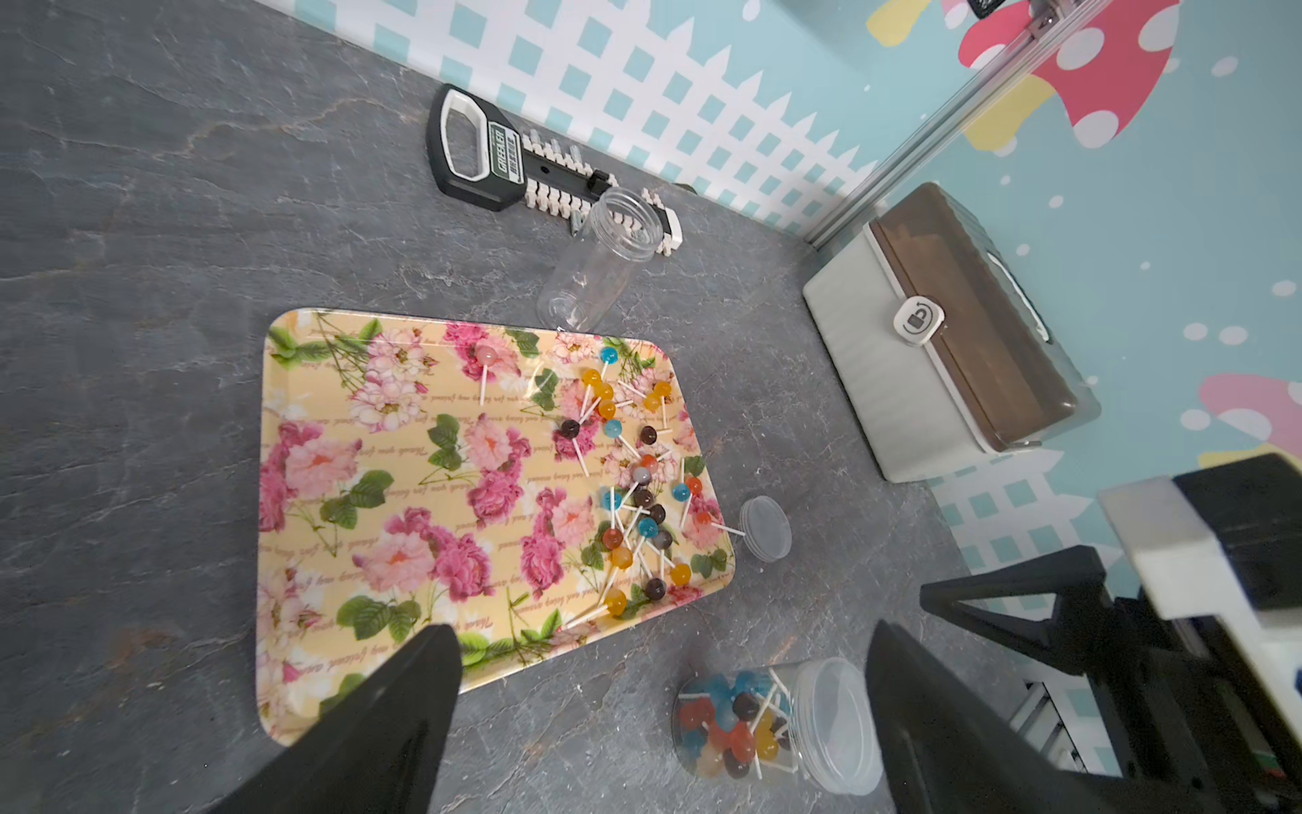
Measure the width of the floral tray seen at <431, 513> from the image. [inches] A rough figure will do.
12

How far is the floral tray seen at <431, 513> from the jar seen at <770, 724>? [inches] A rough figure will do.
9

